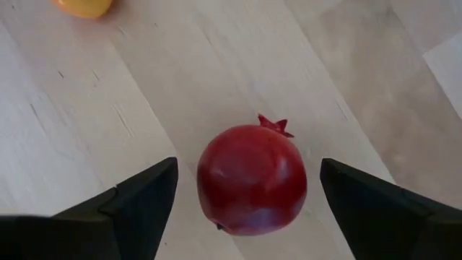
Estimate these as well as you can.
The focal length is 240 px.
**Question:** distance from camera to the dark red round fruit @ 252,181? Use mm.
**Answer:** 86

